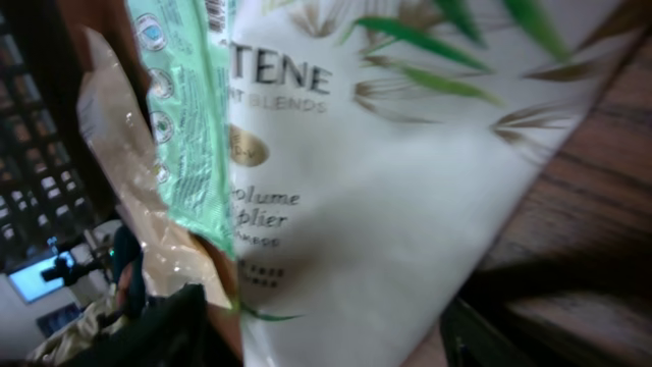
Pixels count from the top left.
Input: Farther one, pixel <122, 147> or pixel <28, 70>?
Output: Pixel <28, 70>
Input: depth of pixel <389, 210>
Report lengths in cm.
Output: 7.0 cm
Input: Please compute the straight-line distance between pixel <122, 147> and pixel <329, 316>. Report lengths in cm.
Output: 22.2 cm
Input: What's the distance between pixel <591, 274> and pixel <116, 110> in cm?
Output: 26.7 cm
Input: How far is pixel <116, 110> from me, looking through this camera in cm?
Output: 23.0 cm
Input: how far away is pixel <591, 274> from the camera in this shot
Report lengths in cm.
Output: 6.6 cm
